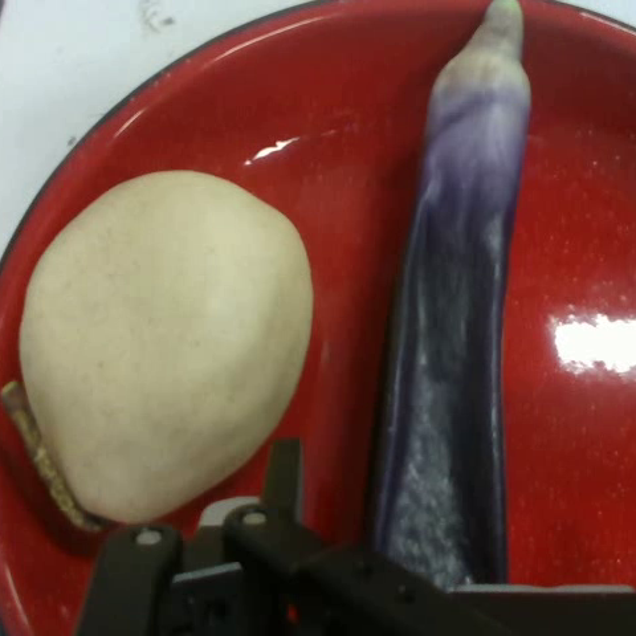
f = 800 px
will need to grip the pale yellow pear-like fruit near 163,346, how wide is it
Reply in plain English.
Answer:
Approximately 0.085 meters.
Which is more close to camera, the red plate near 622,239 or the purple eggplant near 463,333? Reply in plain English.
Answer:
That would be the purple eggplant.
